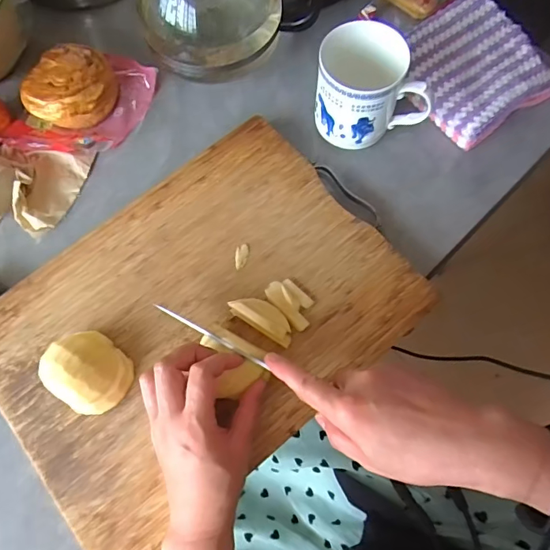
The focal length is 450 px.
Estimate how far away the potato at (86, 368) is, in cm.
38.6
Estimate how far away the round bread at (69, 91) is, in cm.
49.7
